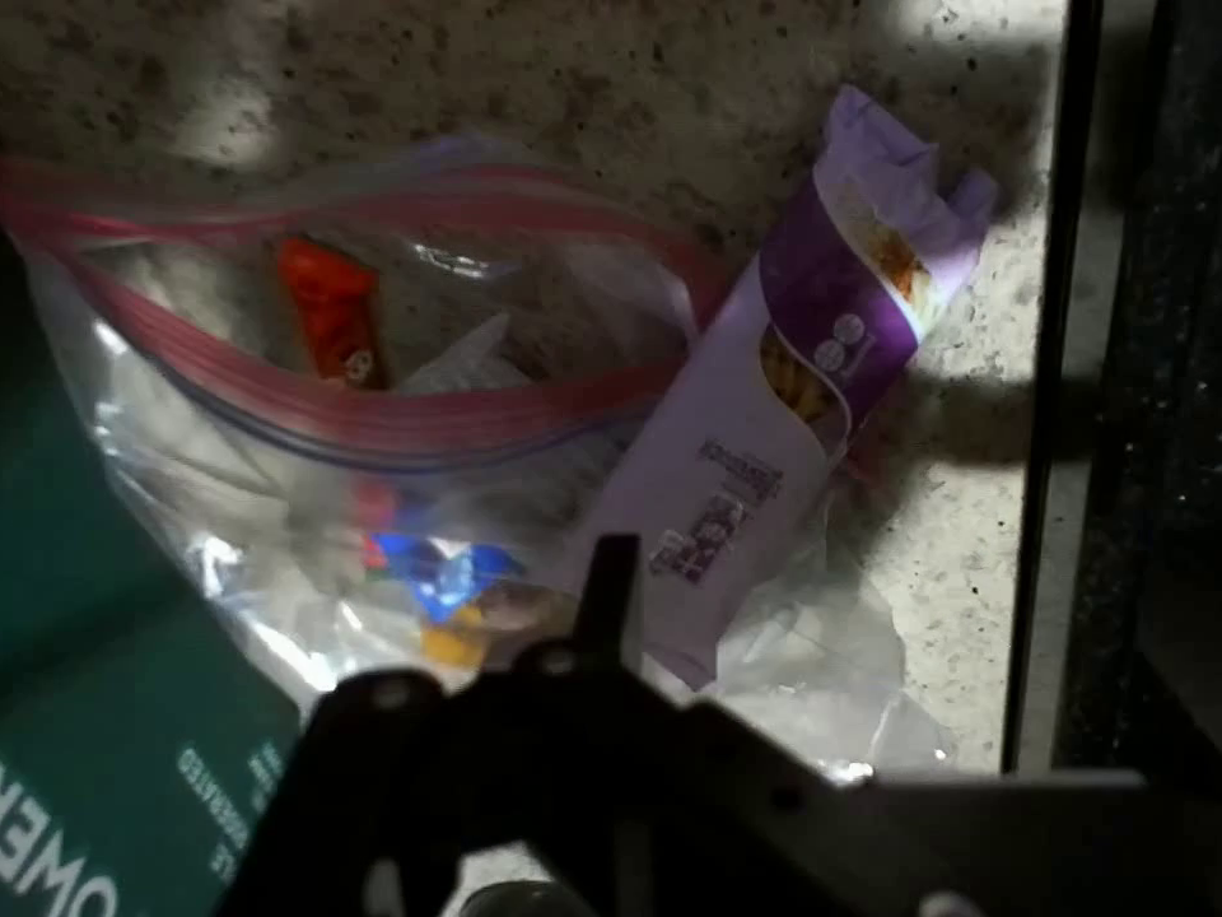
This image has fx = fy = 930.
The estimated length of the red-orange wrapper is 0.040 meters.
From the lens, the red-orange wrapper is about 0.270 meters away.
Given the purple-wrapped bar and the Ziploc bag, the farther one from the lens is the Ziploc bag.
The red-orange wrapper is approximately 0.022 meters in width.
